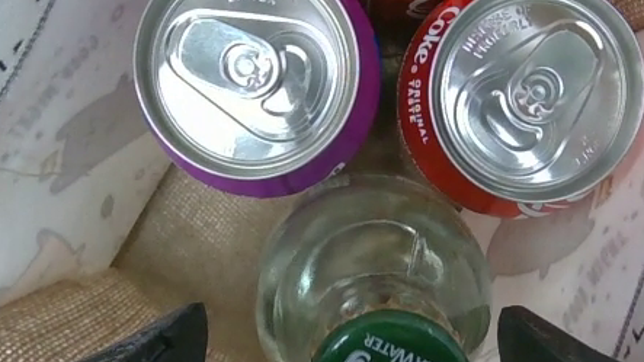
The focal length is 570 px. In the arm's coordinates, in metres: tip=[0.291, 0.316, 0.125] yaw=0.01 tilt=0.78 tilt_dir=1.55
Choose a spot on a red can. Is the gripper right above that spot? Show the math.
Red can: at (521, 95)
Where the gripper would land: (353, 308)
Error right in the image ≈ 0.039 m
Error up in the image ≈ 0.055 m
Image right, in the arm's axes = (cos(yaw), sin(yaw)) = (cos(0.01), sin(0.01)) = (1.000, 0.010)
Image up, in the arm's axes = (-sin(yaw), cos(yaw)) = (-0.010, 1.000)
Move = error right · image right + error up · image up = 0.039 · (1.000, 0.010) + 0.055 · (-0.010, 1.000) = (0.038, 0.055) m
New position = tip + move = (0.291, 0.316) + (0.038, 0.055) = (0.329, 0.371) m
Distance to move = √(0.038² + 0.055²) = 0.067 m
Lined up (within 0.02 m)? 0.067 ≥ 0.02, so no
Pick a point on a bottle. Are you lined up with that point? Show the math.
Bottle: at (372, 314)
Where the gripper would land: (353, 308)
Error right in the image ≈ 0.001 m
Error up in the image ≈ 0.013 m
Image right, in the arm's axes = (cos(yaw), sin(yaw)) = (cos(0.01), sin(0.01)) = (1.000, 0.010)
Image up, in the arm's axes = (-sin(yaw), cos(yaw)) = (-0.010, 1.000)
Move = error right · image right + error up · image up = 0.001 · (1.000, 0.010) + 0.013 · (-0.010, 1.000) = (0.001, 0.013) m
New position = tip + move = (0.291, 0.316) + (0.001, 0.013) = (0.292, 0.329) m
Distance to move = √(0.001² + 0.013²) = 0.013 m
Lined up (within 0.02 m)? 0.013 < 0.02, so yes
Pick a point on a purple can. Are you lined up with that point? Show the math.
Purple can: at (259, 60)
Where the gripper would land: (353, 308)
Error right in the image ≈ -0.023 m
Error up in the image ≈ 0.061 m
Image right, in the arm's axes = (cos(yaw), sin(yaw)) = (cos(0.01), sin(0.01)) = (1.000, 0.010)
Image up, in the arm's axes = (-sin(yaw), cos(yaw)) = (-0.010, 1.000)
Move = error right · image right + error up · image up = -0.023 · (1.000, 0.010) + 0.061 · (-0.010, 1.000) = (-0.024, 0.061) m
New position = tip + move = (0.291, 0.316) + (-0.024, 0.061) = (0.267, 0.377) m
Distance to move = √((-0.024)² + 0.061²) = 0.066 m
Lined up (within 0.02 m)? 0.066 ≥ 0.02, so no
